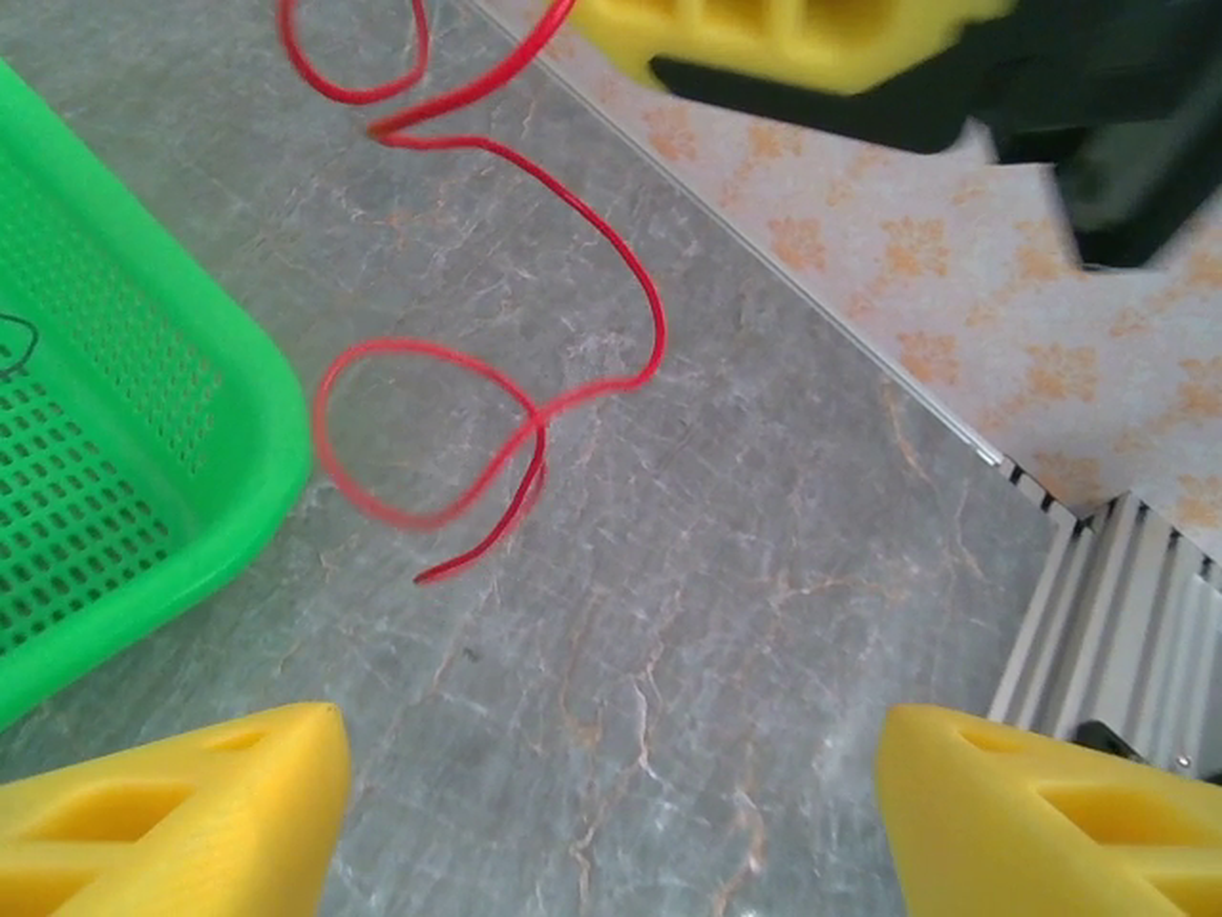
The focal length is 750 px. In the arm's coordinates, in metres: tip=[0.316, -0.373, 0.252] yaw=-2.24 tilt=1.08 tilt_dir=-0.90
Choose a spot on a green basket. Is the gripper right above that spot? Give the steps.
Green basket: pixel (155, 434)
Spot straight below the gripper: (374, 877)
Gap right in the picture ≈ -0.116 m
Gap up in the picture ≈ 0.157 m
Picture right, in the arm's axes = (cos(yaw), sin(yaw)) = (cos(-2.24), sin(-2.24)) = (-0.620, -0.784)
Picture up, in the arm's axes = (-sin(yaw), cos(yaw)) = (0.784, -0.620)
Move = gap right · picture right + gap up · picture up = -0.116 · (-0.620, -0.784) + 0.157 · (0.784, -0.620) = (0.195, -0.006) m
Target = tip + move = (0.316, -0.373) + (0.195, -0.006) = (0.511, -0.379) m
Length of the move = √(0.195² + (-0.006)²) = 0.195 m
Lined up (within 0.02 m)? 0.195 ≥ 0.02, so no
